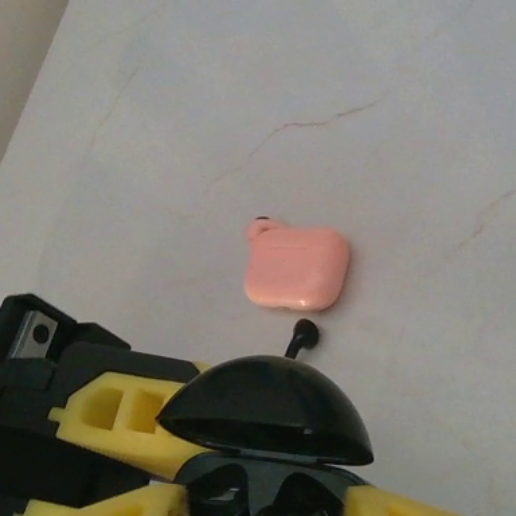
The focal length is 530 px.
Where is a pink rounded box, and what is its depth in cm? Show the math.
Location: (297, 264)
Edge pixels: (288, 308), (301, 227)
Size in the image = √((301 - 288)² + (308 - 227)²) = 82 px
True size ≈ 4.4 cm
Depth = focal length · true size / size in the image = 530 · 4.4 / 82 = 28.4 cm
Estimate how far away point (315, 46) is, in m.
0.35
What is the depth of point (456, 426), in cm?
22.4
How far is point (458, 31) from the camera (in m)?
0.28
